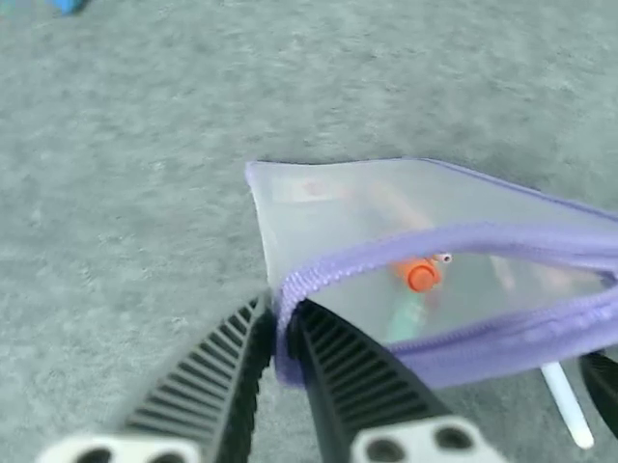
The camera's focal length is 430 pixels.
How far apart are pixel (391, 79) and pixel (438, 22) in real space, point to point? Roughly 0.06 m.
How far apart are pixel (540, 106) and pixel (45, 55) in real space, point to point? Roughly 0.38 m.
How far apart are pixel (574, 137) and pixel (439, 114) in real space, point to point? Roughly 0.10 m.
